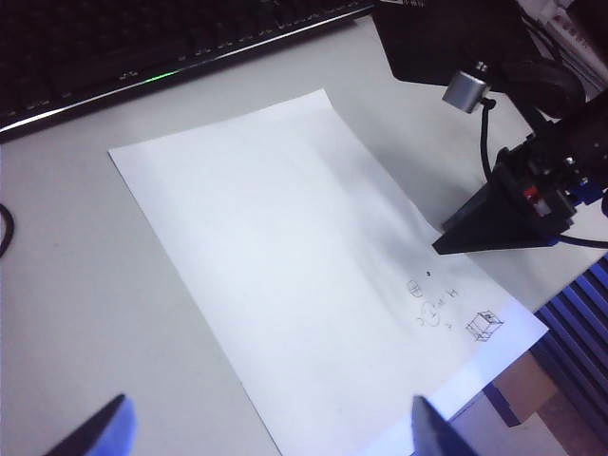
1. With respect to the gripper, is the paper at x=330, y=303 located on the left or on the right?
right
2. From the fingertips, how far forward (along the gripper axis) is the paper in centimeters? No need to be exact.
18
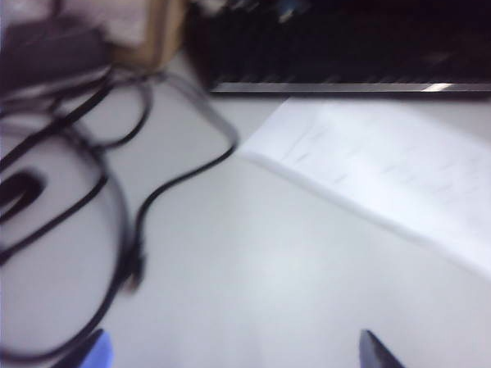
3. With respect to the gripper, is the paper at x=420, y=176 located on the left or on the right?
right
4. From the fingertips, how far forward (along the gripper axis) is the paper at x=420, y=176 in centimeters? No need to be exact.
24
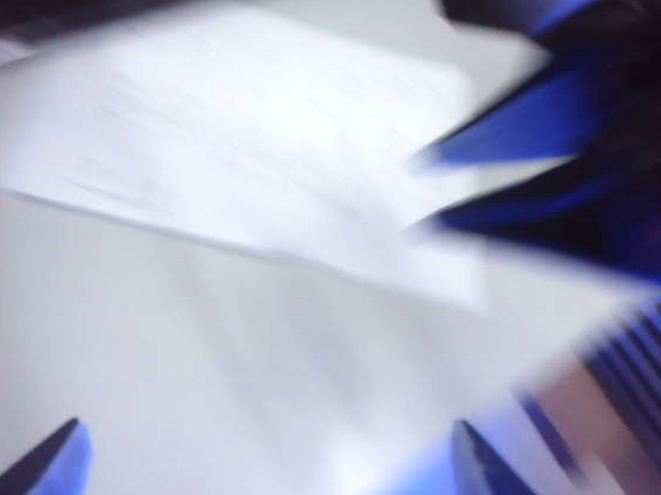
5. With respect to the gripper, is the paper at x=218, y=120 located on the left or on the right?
left
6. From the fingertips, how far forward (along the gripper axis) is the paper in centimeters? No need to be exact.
28
